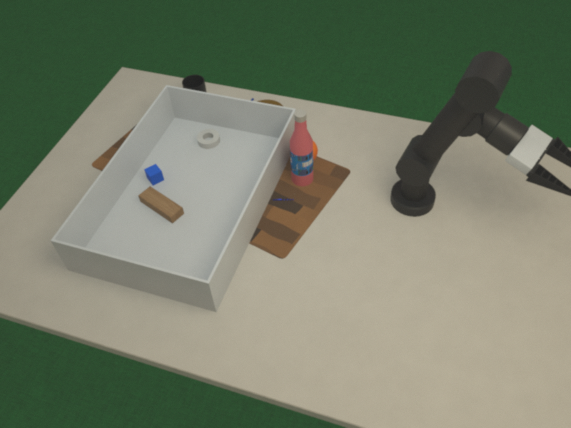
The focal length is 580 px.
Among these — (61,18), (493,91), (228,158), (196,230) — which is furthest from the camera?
(61,18)

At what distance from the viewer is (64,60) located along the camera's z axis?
3582mm

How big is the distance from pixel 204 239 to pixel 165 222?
12.3 cm

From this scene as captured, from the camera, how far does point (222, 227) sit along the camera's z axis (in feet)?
4.888

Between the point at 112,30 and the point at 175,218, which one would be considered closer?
the point at 175,218

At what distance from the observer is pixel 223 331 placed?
130.2 cm

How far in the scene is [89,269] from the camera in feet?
4.539

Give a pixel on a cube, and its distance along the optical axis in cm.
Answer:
(154, 174), 157.6 cm

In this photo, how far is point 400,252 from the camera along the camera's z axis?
1.419 meters

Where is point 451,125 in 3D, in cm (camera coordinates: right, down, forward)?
(35.7, -19.1, 124.7)

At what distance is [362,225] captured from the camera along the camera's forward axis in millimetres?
1480

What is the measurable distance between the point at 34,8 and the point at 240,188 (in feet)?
10.531

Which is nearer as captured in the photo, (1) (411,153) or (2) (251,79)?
(1) (411,153)

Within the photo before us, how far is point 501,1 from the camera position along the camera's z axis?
378.9cm

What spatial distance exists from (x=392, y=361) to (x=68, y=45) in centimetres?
324.9

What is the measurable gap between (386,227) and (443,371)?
1.309 ft

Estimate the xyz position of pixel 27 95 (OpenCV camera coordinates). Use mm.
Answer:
(-1504, -693, 3375)

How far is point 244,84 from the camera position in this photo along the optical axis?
10.981 feet
